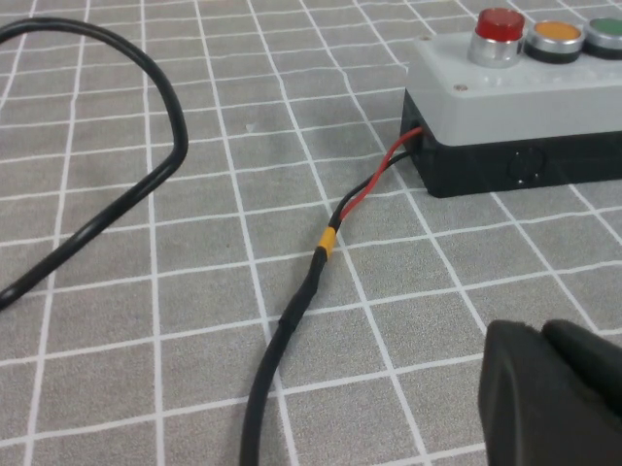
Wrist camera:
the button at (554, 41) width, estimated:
29 millimetres
